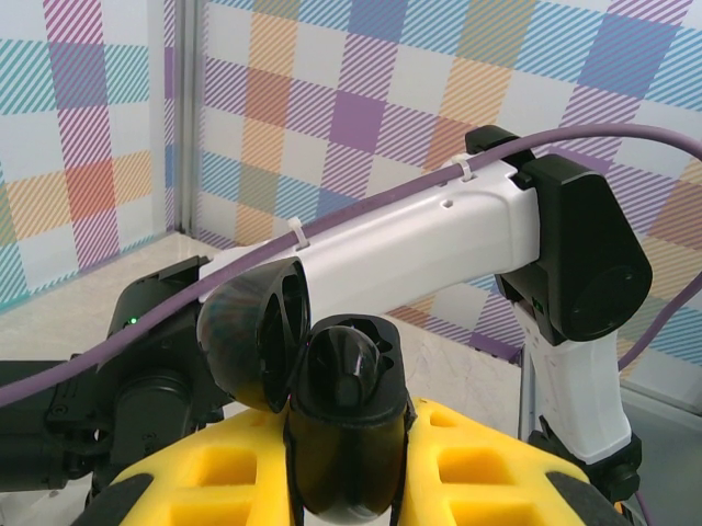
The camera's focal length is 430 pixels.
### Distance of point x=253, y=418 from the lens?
77 millimeters

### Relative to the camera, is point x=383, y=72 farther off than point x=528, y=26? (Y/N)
Y

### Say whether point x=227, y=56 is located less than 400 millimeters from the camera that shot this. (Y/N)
N

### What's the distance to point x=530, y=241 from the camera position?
230 millimeters

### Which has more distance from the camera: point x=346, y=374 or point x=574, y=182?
Point x=574, y=182

